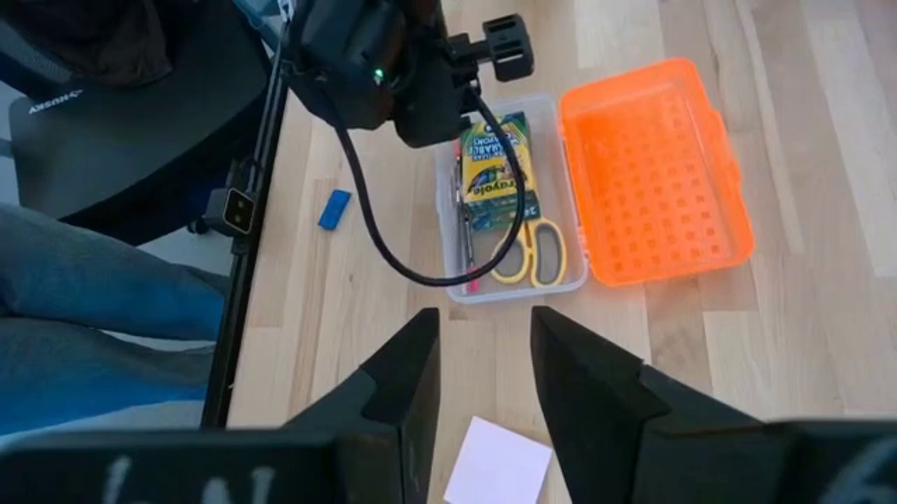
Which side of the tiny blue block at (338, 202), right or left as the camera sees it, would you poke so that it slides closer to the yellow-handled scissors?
Left.

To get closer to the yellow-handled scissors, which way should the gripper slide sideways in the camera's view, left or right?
Right.

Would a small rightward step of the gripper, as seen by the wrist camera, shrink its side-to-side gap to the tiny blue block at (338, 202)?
No.

